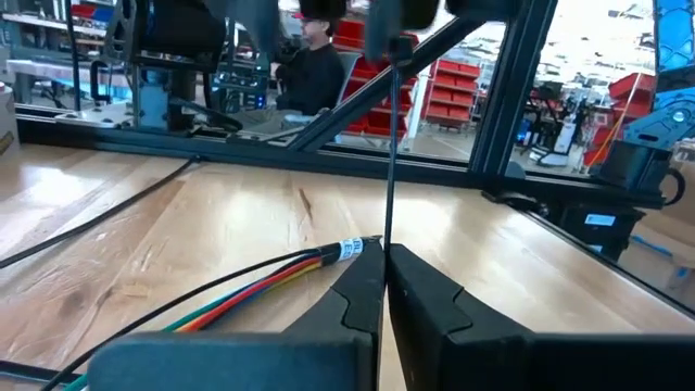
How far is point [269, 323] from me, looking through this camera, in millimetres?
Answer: 149 millimetres
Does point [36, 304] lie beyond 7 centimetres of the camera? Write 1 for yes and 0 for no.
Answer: 1
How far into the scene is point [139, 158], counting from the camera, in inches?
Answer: 12.8 inches
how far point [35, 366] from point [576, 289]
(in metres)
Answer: 0.270 metres
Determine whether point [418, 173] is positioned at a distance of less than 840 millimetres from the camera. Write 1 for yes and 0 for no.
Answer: 1
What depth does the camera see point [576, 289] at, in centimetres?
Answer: 22.3 centimetres
